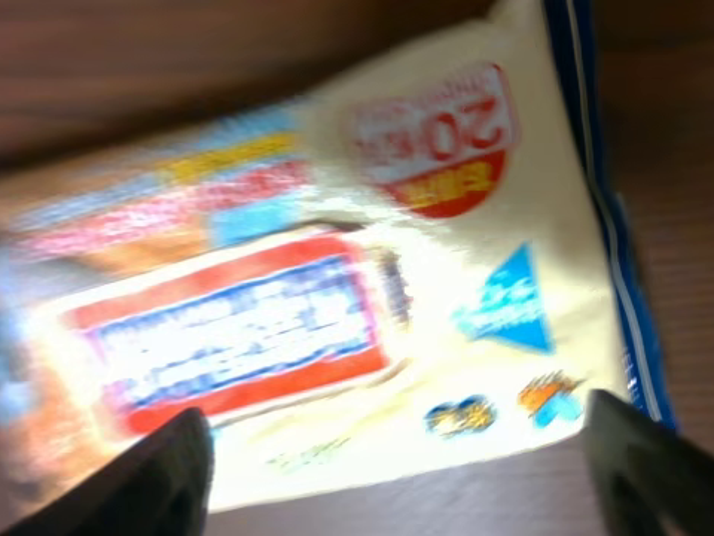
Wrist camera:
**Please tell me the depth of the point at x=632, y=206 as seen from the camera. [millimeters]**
134

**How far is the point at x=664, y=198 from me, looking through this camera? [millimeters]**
132

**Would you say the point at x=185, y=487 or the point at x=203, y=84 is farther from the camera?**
point at x=203, y=84

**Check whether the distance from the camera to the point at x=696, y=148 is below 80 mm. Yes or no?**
no

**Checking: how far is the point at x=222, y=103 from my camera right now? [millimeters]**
143

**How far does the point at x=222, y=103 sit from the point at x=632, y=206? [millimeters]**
123

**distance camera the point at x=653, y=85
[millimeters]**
125

